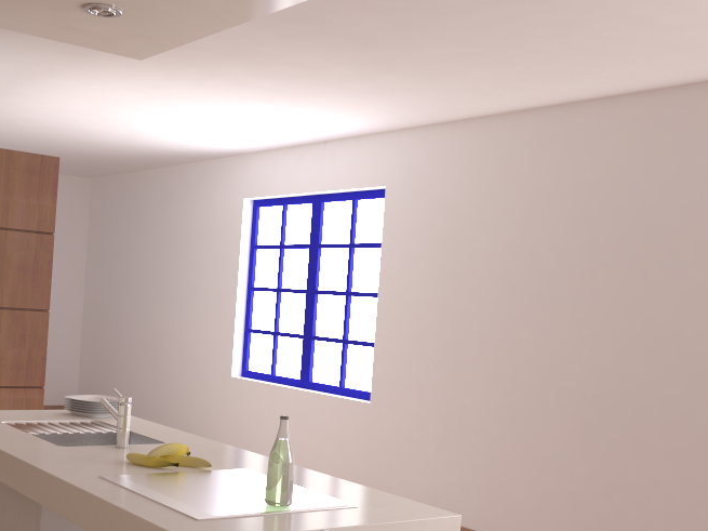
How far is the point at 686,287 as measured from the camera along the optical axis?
4633mm

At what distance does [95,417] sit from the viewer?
12.7ft

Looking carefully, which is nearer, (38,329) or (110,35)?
(110,35)

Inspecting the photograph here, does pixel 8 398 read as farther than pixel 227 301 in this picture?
No

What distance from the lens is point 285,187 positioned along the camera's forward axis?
7247 mm

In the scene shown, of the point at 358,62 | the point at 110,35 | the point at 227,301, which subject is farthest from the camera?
the point at 227,301

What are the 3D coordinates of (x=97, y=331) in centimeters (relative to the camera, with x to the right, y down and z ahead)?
(-262, 67, 964)

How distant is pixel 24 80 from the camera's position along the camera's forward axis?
5.47 metres

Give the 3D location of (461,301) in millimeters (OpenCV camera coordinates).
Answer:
(633, 214, 5750)

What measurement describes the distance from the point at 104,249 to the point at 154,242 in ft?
3.55

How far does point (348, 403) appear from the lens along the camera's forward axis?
255 inches

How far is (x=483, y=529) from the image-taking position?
5451mm

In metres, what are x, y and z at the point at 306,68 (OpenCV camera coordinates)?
(-0.24, -0.98, 4.83)

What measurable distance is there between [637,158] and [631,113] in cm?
24

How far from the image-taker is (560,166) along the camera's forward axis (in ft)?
17.3

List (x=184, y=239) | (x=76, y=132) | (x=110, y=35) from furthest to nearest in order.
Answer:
(x=184, y=239) > (x=76, y=132) > (x=110, y=35)

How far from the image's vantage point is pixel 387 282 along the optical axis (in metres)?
6.27

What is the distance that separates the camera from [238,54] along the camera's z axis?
4632 mm

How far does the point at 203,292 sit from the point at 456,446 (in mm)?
3153

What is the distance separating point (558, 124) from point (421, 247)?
119 cm

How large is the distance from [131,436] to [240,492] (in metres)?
1.14

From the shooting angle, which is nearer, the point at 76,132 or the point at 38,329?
the point at 38,329

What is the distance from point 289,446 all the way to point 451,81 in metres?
2.93
